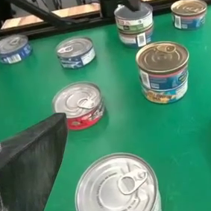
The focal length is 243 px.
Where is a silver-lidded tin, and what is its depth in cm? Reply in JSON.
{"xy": [118, 189], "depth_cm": 24.8}
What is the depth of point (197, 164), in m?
0.32
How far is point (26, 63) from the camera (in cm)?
59.4
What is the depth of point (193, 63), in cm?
48.9
